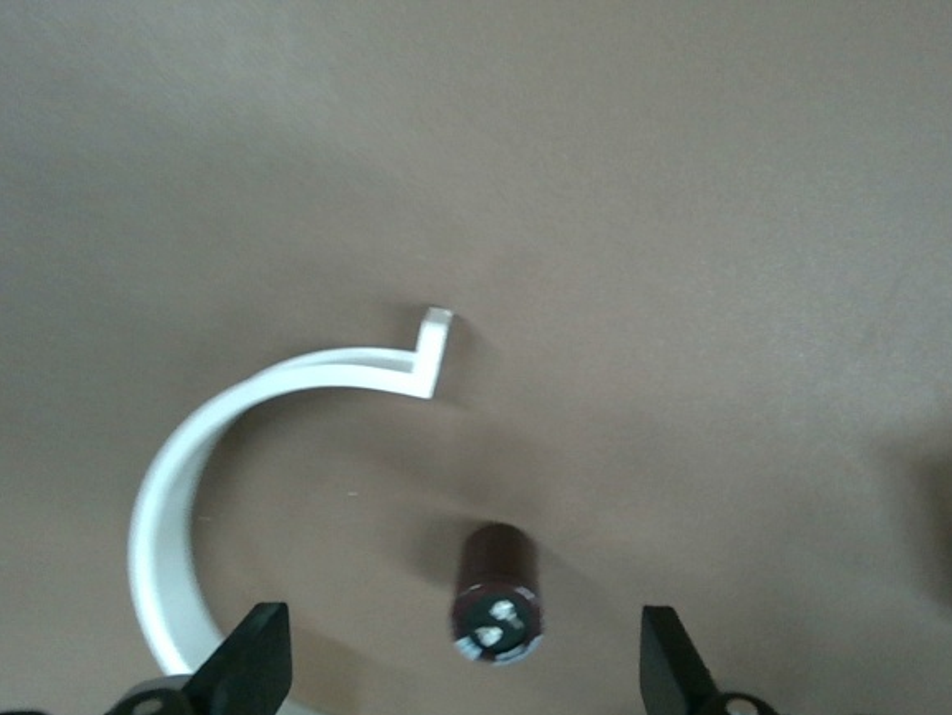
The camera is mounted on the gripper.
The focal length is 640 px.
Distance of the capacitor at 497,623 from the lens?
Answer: Approx. 7.8 inches
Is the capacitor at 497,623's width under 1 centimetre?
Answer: No
